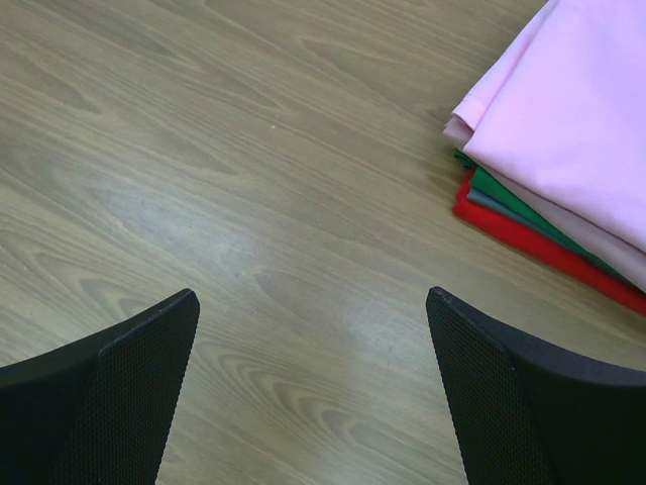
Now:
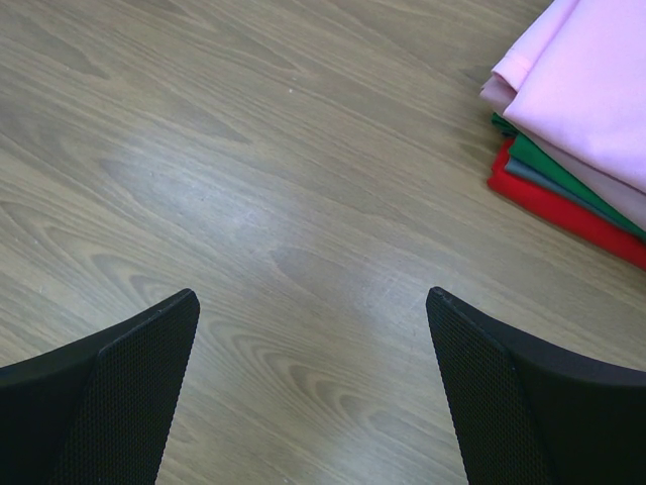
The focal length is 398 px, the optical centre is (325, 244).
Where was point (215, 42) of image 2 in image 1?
[203, 82]
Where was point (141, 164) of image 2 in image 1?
[131, 193]
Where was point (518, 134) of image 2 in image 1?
[477, 167]
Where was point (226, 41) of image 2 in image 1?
[213, 82]
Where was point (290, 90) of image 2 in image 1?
[272, 126]
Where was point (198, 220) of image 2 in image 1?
[186, 246]
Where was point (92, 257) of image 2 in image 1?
[81, 282]
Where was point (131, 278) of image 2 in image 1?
[120, 302]
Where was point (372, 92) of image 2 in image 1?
[348, 129]
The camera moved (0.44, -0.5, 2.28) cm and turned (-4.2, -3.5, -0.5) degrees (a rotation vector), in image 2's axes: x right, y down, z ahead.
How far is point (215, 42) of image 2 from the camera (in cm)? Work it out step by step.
Same point in image 1: (203, 82)
Lens distortion: small
With the camera's turn undone = (203, 82) rotated by (4.2, 3.5, 0.5) degrees = (227, 49)
Parallax in x = 227 − 215 = 12 px
Pixels from centre = 227 − 325 = -98 px
Depth = (focal length × move right − pixels from centre × move ahead) / parallax = (398 × 0.44 − (-98) × 2.28) / 12 = (175.12 − (-223.44)) / 12 = 398.56 / 12 = 33.2 cm
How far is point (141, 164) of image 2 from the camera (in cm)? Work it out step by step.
Same point in image 1: (131, 193)
Lens distortion: small
With the camera's turn undone = (131, 193) rotated by (4.2, 3.5, 0.5) degrees = (159, 163)
Parallax in x = 159 − 141 = 18 px
Pixels from centre = 159 − 325 = -166 px
Depth = (focal length × move right − pixels from centre × move ahead) / parallax = (398 × 0.44 − (-166) × 2.28) / 18 = (175.12 − (-378.48)) / 18 = 553.6 / 18 = 30.8 cm
